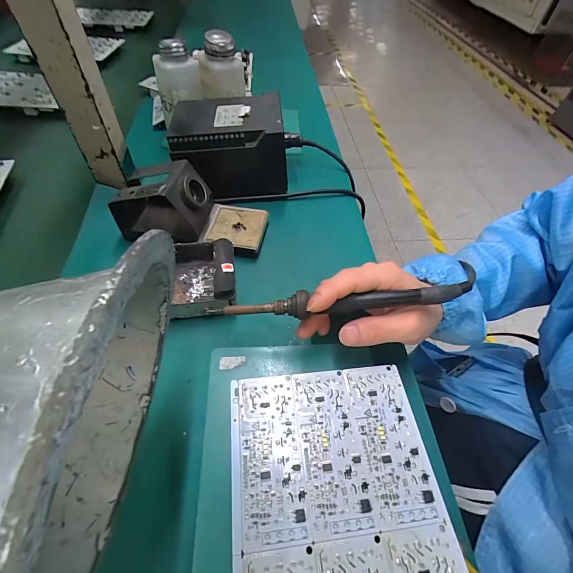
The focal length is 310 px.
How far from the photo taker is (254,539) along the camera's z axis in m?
0.186

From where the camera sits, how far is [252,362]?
27.5 centimetres

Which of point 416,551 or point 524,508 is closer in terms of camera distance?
point 416,551

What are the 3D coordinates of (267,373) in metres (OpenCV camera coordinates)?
(-0.017, 0.076, 0.270)

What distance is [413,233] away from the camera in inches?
57.00

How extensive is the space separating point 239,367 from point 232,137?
0.262 meters

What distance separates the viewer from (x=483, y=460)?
34.8 centimetres

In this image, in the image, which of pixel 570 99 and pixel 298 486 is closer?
pixel 298 486

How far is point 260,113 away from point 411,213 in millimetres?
1300

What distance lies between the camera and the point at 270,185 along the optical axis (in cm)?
40.9

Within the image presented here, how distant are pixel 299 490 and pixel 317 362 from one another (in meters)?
0.103

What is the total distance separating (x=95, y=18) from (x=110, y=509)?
3.800 feet

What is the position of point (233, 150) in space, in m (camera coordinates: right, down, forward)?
(-0.063, -0.162, 0.370)

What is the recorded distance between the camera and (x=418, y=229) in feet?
4.794

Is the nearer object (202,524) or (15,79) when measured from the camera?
(202,524)

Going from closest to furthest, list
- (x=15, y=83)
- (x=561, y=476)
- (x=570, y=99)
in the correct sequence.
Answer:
1. (x=561, y=476)
2. (x=15, y=83)
3. (x=570, y=99)

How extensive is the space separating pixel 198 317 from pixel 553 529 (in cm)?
37.9

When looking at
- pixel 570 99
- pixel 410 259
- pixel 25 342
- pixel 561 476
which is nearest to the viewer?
pixel 25 342

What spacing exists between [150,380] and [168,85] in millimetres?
408

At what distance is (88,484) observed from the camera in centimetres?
17.7

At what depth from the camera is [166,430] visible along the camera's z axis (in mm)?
247

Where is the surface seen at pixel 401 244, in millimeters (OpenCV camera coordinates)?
(525, -191, 1411)

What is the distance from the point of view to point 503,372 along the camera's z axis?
1.305ft
